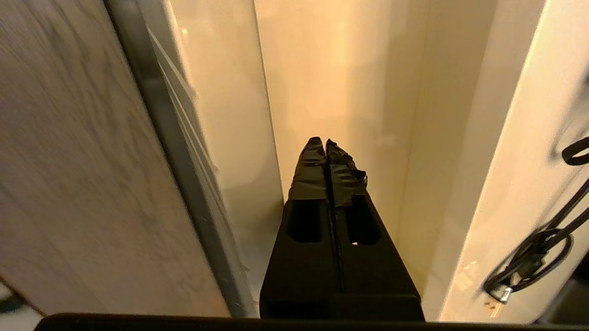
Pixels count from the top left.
Is the point at (x=25, y=201) at a shallower depth than the point at (x=553, y=219)?
=> no
What's the z-distance of the point at (x=79, y=54) from the camera? Give it in cm.
=> 38.0cm
what's the real distance the point at (x=79, y=54) to the point at (x=38, y=278)
Give it in cm.
=> 38.0cm
How far does the point at (x=38, y=278) lie from the point of view of this shot? Give it in cm.
=> 49.0cm
how far is it the point at (x=25, y=201) to the point at (x=553, y=219)
Give it in cm.
=> 62.8cm
Of the point at (x=197, y=292) and the point at (x=573, y=81), which one is farther from the camera?
=> the point at (x=197, y=292)
what is distance of the point at (x=51, y=255) to the camera
Give it in cm.
=> 48.3cm
